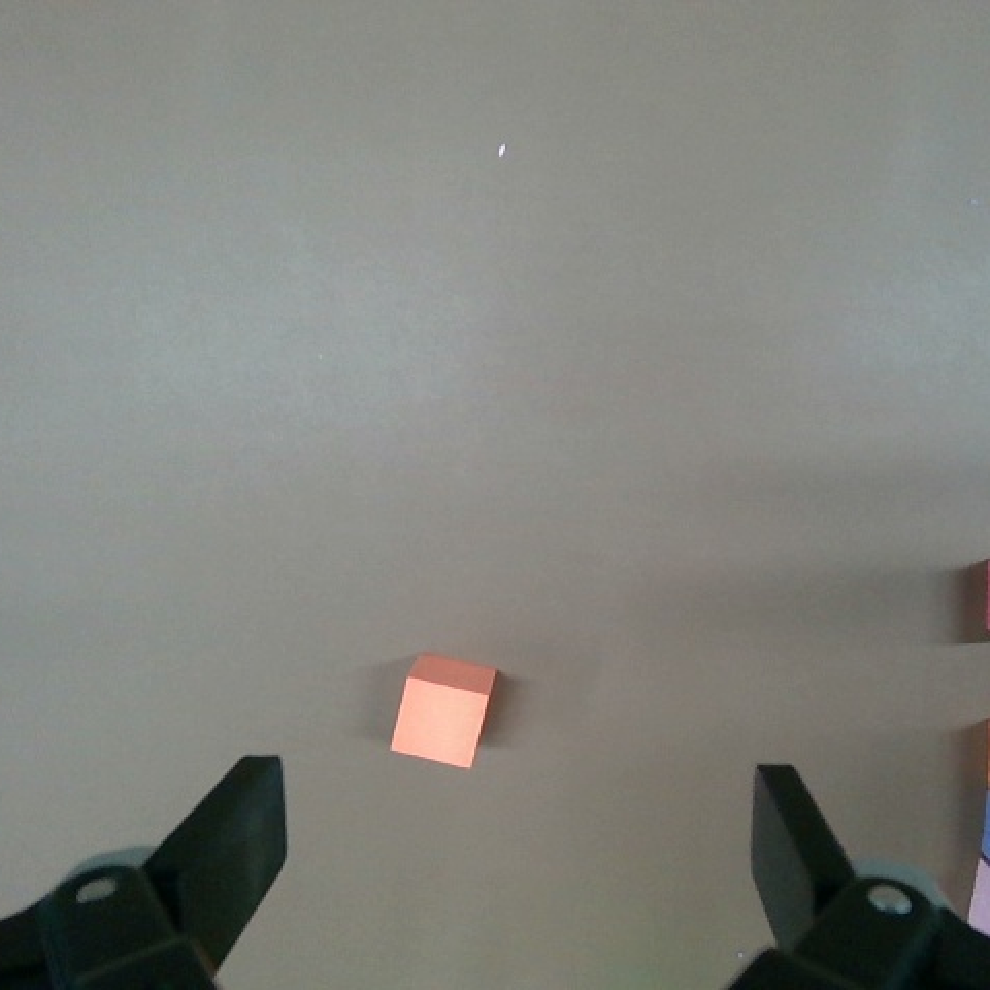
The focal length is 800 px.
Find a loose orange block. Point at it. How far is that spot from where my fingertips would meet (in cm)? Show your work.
Where the fingertips would meet: at (519, 806), depth ≈ 16.4 cm
Loose orange block: at (442, 712), depth ≈ 59.4 cm
Ahead = object depth - fingertip depth = 59.4 - 16.4 = 43.0 cm
Right of the fingertips ≈ -8.4 cm
Down from the fingertips ≈ 9.3 cm
Distance = √(ahead² + right² + down²) = √(43.0² + (-8.4)² + 9.3²) = 44.8 cm
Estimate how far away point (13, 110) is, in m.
0.591
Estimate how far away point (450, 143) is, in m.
0.594
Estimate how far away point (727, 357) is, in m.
0.616
